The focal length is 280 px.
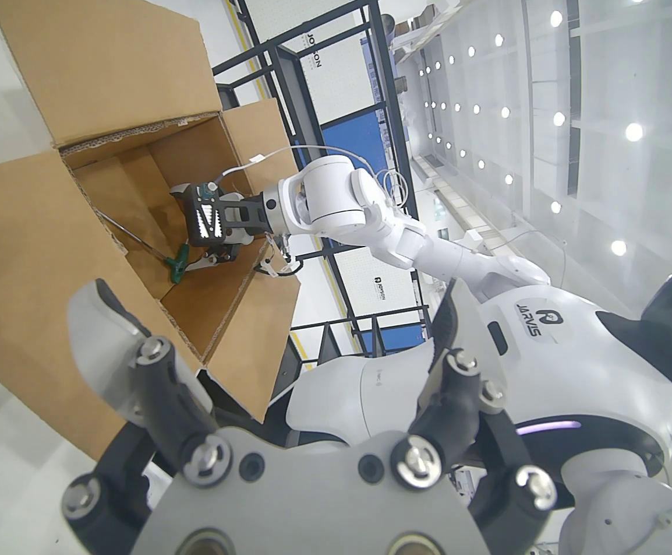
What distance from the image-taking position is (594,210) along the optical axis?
156.13 inches

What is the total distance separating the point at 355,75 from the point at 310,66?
1.474ft

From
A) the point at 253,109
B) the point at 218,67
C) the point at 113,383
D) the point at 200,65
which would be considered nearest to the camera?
the point at 113,383

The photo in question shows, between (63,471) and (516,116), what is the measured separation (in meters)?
6.043

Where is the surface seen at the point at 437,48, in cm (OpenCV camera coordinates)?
(193.6, -435.1, 514.4)

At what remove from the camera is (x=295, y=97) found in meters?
0.962

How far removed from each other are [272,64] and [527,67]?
5000 millimetres

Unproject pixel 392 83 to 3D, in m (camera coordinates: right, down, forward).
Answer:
(0.182, -0.622, 0.879)

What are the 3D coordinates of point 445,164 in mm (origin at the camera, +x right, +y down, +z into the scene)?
(2422, -2499, 6228)

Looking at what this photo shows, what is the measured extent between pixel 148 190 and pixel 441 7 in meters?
5.693

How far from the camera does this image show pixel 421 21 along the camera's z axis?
179.99 inches

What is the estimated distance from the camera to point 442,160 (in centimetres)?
623.6

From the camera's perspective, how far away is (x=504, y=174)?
521.4cm

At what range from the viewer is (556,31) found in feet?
11.209

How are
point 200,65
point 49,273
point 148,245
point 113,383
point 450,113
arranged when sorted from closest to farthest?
point 113,383 → point 49,273 → point 200,65 → point 148,245 → point 450,113

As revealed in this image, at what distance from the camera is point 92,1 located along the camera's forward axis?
18.6cm

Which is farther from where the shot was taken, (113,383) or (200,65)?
(200,65)

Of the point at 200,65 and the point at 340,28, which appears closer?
the point at 200,65

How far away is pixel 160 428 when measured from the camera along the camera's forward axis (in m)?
0.065

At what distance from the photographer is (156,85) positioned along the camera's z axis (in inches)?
10.38

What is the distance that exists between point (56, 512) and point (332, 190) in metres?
0.474

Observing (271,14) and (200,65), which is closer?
(200,65)

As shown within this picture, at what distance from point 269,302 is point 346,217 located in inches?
7.67
